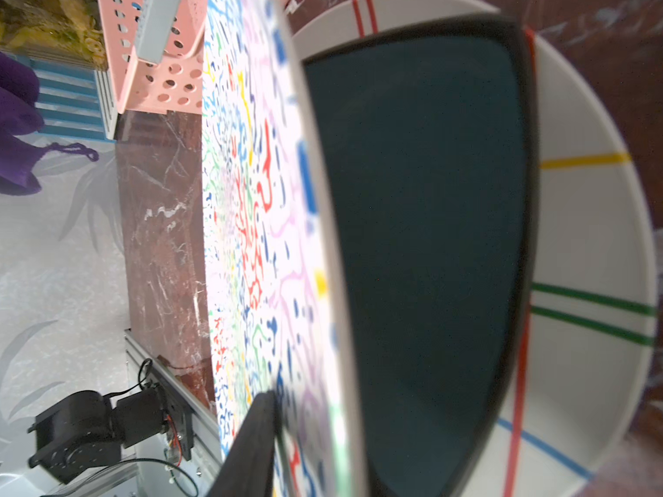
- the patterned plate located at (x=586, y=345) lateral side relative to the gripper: right
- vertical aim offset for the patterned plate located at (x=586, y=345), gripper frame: 1.9 cm up
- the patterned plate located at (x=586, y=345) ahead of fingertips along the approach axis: 0.6 cm
